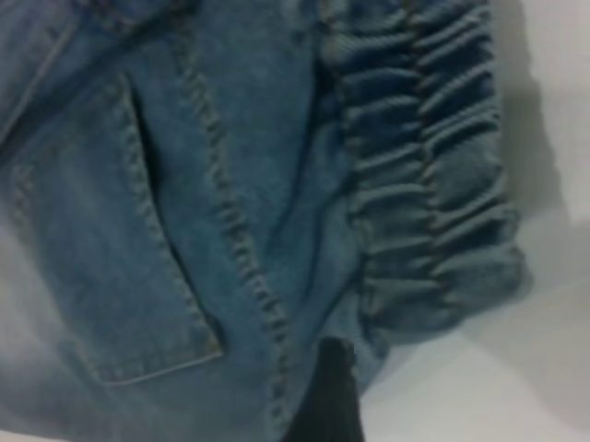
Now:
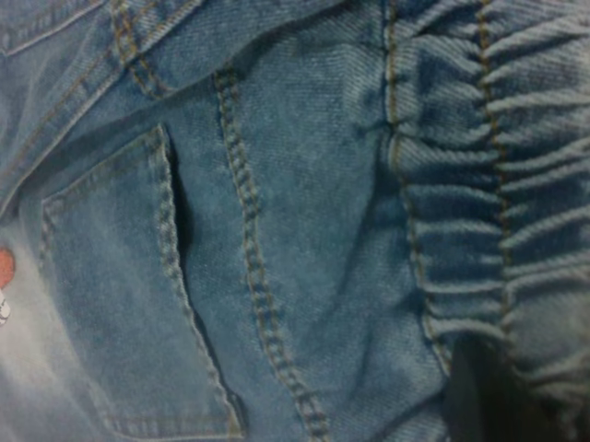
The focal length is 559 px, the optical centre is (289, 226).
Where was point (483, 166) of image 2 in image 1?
[402, 45]
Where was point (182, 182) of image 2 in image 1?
[148, 124]
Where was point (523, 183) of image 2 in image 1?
[434, 55]
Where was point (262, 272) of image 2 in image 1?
[227, 189]
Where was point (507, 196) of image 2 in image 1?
[422, 68]
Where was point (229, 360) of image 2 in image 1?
[203, 283]
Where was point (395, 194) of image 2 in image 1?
[331, 89]
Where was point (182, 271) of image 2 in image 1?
[155, 206]
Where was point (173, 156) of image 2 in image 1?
[137, 100]
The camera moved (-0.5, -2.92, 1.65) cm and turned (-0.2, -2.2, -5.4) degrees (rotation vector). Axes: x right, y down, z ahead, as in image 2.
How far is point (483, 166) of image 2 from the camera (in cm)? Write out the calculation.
Same point in image 1: (402, 45)
Lens distortion: small
Without the rotation = (402, 45) rotated by (0.2, 2.2, 5.4) degrees = (442, 54)
Shift in y = 54 - 166 = -112 px
Pixels from centre = 54 - 226 = -172 px
Depth = (focal length × move down - pixels from centre × move ahead) / shift = (559 × (-2.92) - (-172) × 1.65) / (-112) = (-1632.28 - (-283.8)) / (-112) = -1348.48 / (-112) = 12.0 cm
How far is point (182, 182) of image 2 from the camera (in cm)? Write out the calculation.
Same point in image 1: (148, 124)
Lens distortion: small
Without the rotation = (148, 124) rotated by (0.2, 2.2, 5.4) degrees = (181, 111)
Shift in y = 111 - 182 = -71 px
Pixels from centre = 111 - 226 = -115 px
Depth = (focal length × move down - pixels from centre × move ahead) / shift = (559 × (-2.92) - (-115) × 1.65) / (-71) = (-1632.28 - (-189.75)) / (-71) = -1442.53 / (-71) = 20.3 cm
